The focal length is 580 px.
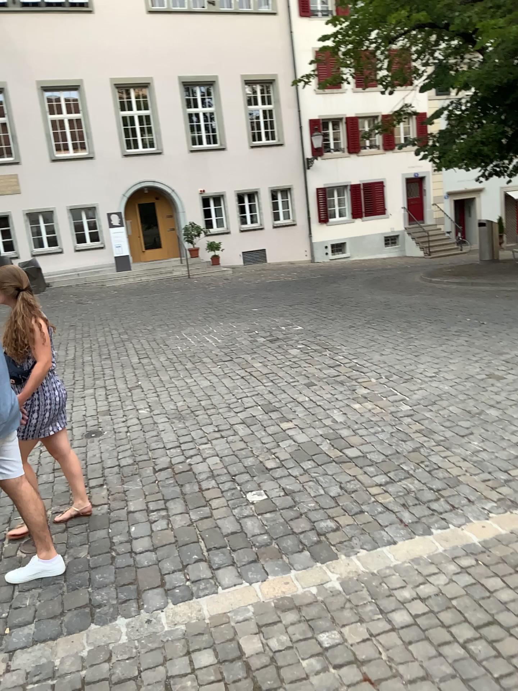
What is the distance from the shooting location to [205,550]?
325 cm

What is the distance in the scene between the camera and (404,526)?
330 centimetres

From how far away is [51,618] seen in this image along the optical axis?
280cm

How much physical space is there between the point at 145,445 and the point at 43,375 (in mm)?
1491

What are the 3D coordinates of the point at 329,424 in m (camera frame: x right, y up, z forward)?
(0.59, -0.68, 4.88)

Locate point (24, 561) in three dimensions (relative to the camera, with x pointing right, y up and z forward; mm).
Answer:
(-1368, -1264, 3342)

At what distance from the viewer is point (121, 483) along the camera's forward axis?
415 centimetres

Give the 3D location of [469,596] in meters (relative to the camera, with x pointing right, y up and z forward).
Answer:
(0.97, -1.17, 2.66)

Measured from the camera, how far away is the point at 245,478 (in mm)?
4086

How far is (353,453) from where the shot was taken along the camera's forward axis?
4285mm

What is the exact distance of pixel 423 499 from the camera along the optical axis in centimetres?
357

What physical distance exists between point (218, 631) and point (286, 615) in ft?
1.04

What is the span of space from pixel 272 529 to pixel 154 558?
703 mm

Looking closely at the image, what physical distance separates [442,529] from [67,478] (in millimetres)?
2319

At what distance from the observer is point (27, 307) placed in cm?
333

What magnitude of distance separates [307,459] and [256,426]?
795 mm

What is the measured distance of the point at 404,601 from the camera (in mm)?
2670
